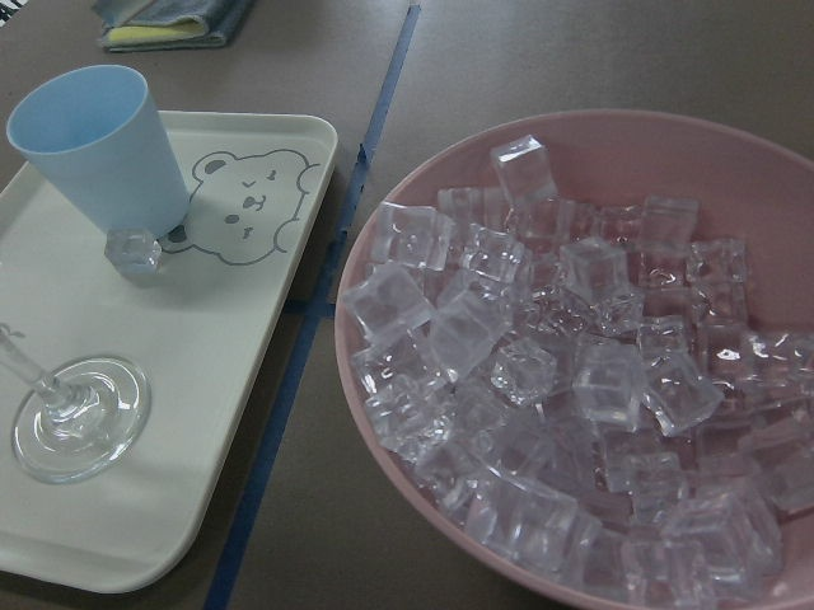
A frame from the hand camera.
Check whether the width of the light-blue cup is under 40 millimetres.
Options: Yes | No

No

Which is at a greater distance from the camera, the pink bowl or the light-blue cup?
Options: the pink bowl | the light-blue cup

the light-blue cup

